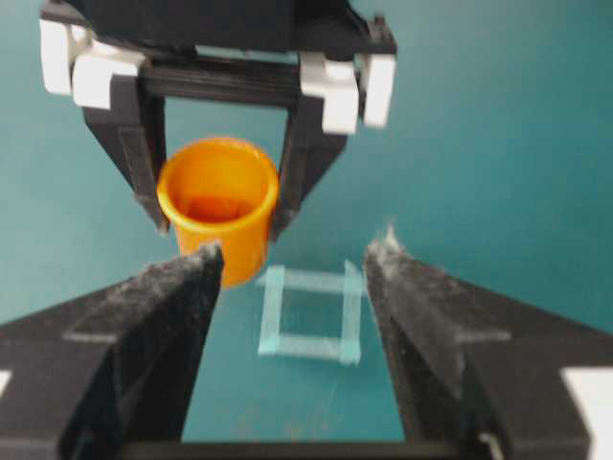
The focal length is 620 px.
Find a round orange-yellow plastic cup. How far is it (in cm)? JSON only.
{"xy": [217, 186], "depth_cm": 33.5}
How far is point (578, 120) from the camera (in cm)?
52.3
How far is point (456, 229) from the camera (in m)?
0.461
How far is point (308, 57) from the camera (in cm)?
28.8
